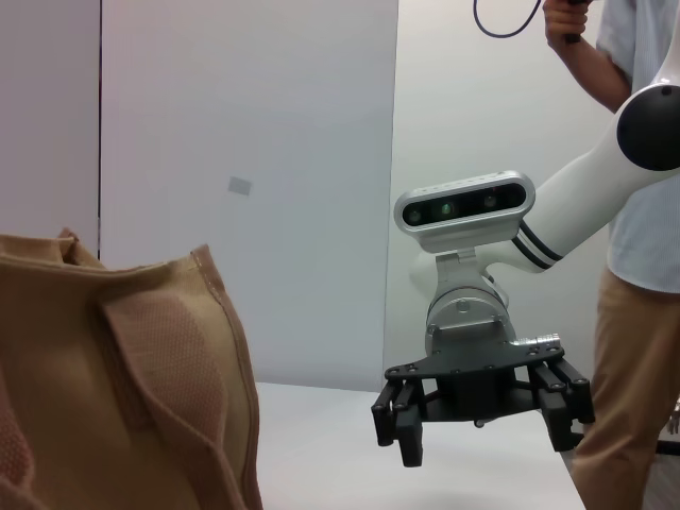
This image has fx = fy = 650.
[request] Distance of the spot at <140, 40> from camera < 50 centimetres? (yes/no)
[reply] no
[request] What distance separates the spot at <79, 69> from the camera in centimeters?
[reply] about 82.8 centimetres
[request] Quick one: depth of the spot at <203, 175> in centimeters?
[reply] about 88.7 centimetres
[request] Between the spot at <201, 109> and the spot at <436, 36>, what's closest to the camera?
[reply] the spot at <201, 109>
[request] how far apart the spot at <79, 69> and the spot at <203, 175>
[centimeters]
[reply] about 20.1 centimetres
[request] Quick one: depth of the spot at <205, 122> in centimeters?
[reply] about 87.7 centimetres
